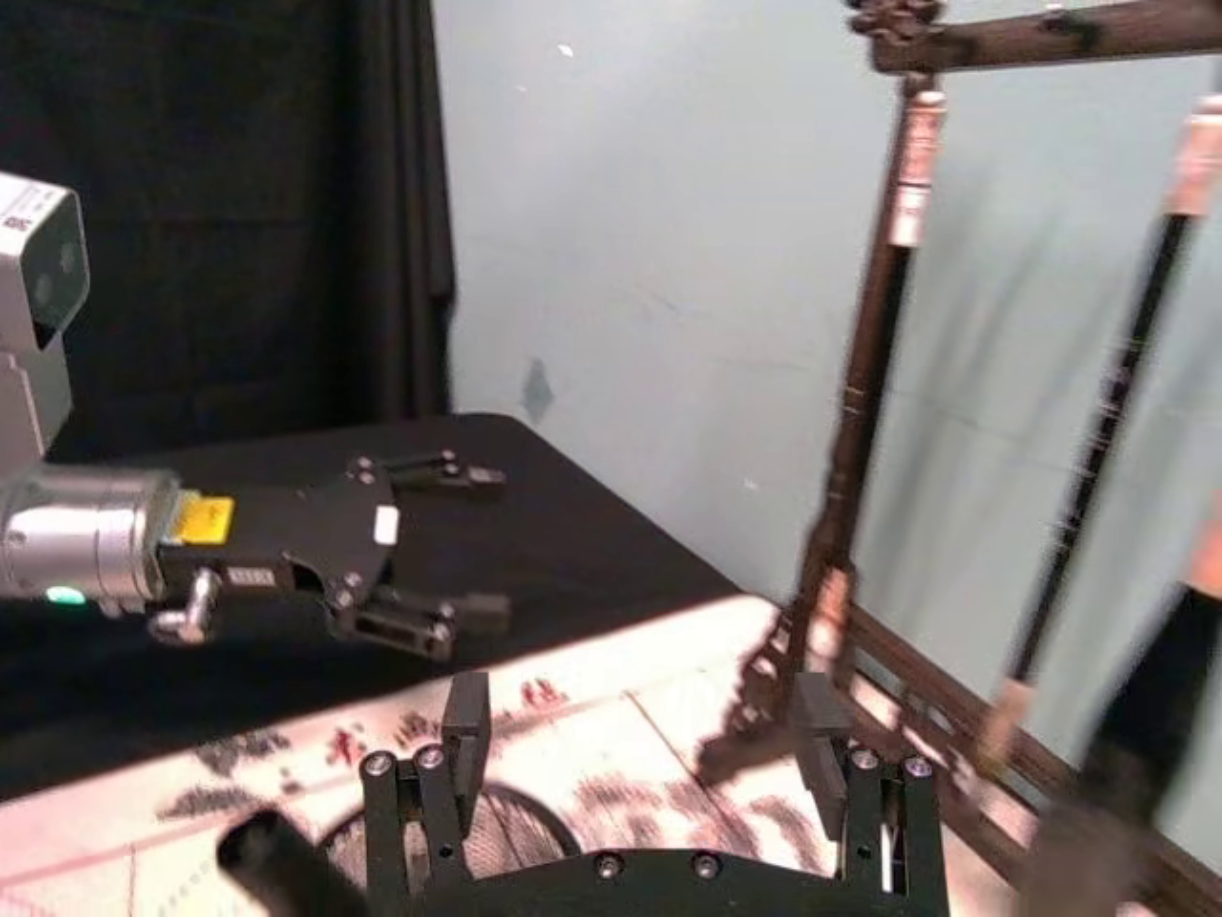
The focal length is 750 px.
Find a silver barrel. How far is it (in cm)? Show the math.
Pixel: (83, 530)
Opposite edges: (84, 595), (90, 469)
Size in pixels = sqrt((90 - 84)**2 + (595 - 469)**2) = 126 px
Real size ~ 5.2 cm
Depth = focal length * real size / size in pixels = 750 * 5.2 / 126 = 31.0 cm
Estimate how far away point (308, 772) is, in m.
0.369
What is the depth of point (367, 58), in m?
0.842
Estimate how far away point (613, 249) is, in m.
0.651
